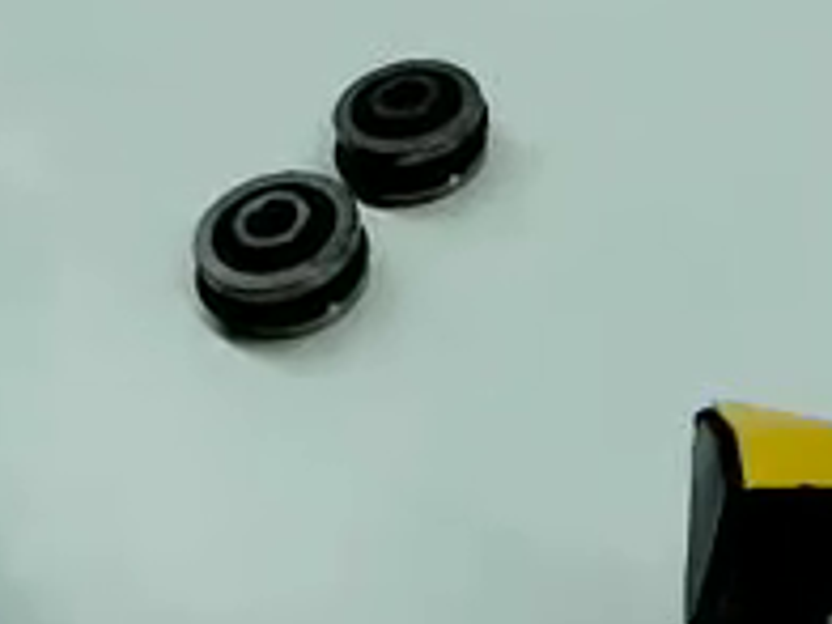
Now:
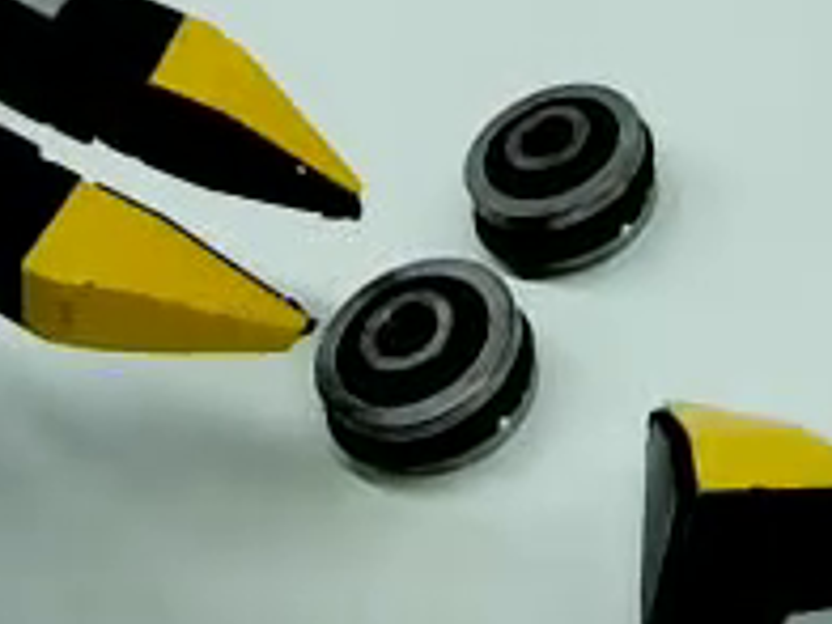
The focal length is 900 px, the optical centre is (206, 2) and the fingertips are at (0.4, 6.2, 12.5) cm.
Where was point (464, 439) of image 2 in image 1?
[303, 311]
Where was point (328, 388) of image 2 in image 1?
[201, 252]
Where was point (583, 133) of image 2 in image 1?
[433, 97]
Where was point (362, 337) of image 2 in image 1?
[236, 219]
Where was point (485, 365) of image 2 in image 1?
[327, 254]
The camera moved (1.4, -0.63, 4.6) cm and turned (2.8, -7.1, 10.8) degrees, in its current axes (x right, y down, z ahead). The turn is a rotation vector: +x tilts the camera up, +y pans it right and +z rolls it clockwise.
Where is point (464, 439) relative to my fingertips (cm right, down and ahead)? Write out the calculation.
In image 1: (303, 311)
Lens distortion: too large to triangulate
Depth by eye ≈ 14.6 cm
Right of the camera ≈ 4.7 cm
Down from the camera ≈ 8.0 cm
From the fingertips = (right, down, depth) − fingertips = (4.7, 8.0, 14.6) − (0.4, 6.2, 12.5) = (4.3, 1.8, 2.1) cm
Would the fingertips close on that exact spot? no
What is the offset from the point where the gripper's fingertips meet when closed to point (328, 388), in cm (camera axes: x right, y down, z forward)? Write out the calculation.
In image 1: (201, 252)
Lens distortion: too large to triangulate
Depth by eye ≈ 16.2 cm
Right of the camera ≈ 2.4 cm
Down from the camera ≈ 7.5 cm
From the fingertips = (right, down, depth) − fingertips = (2.4, 7.5, 16.2) − (0.4, 6.2, 12.5) = (2.0, 1.3, 3.7) cm
Would the fingertips close on that exact spot? no
